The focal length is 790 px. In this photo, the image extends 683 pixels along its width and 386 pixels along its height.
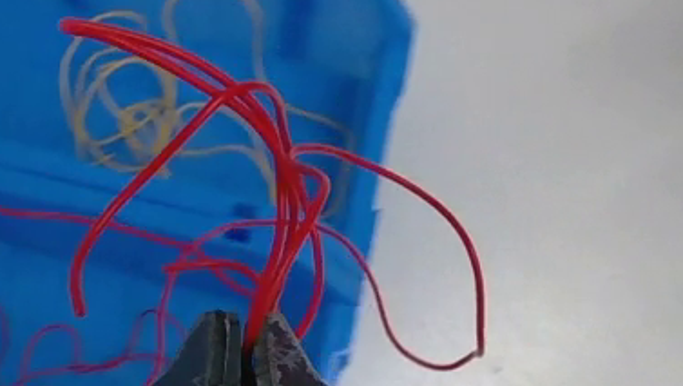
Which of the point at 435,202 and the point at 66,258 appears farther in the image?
the point at 435,202

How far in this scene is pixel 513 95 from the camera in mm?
502

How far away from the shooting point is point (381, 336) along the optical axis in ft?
1.453

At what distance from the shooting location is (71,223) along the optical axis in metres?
0.363

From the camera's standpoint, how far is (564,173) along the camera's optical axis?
1.607 feet

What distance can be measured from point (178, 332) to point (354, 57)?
7.37 inches

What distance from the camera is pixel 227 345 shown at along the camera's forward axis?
11.9 centimetres

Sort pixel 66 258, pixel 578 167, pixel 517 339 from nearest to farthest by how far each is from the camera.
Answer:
pixel 66 258, pixel 517 339, pixel 578 167

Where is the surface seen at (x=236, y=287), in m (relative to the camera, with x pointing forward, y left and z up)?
(0.410, 0.056, -0.050)

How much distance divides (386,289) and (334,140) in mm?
94

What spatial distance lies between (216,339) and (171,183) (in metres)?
0.225

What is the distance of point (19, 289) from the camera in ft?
1.370

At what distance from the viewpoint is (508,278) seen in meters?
0.464

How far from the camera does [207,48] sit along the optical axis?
1.572 feet

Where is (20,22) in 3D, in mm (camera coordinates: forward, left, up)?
(434, 182, 97)

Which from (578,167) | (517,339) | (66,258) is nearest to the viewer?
(66,258)

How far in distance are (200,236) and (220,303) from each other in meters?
0.107

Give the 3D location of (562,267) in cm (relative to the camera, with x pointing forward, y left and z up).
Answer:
(47.1, -12.7, -4.4)

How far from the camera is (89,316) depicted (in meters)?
0.418

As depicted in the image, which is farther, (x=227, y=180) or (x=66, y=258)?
(x=227, y=180)

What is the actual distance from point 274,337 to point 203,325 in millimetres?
14

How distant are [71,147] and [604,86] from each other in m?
0.328

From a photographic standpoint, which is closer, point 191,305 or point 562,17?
point 191,305
